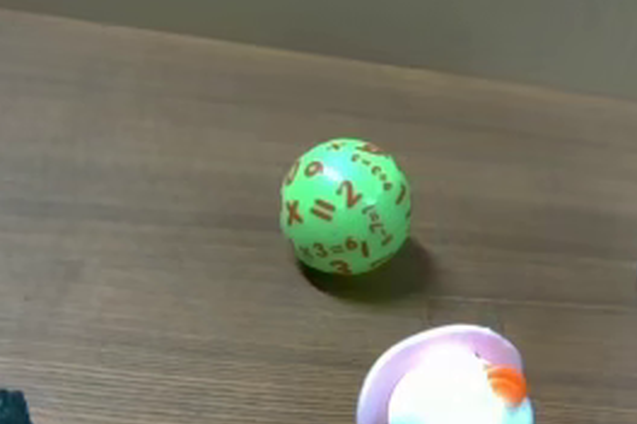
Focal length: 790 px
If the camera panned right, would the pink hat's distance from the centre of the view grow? no
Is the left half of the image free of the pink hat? yes
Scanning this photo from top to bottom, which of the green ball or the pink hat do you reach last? the pink hat
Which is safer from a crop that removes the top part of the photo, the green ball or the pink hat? the pink hat
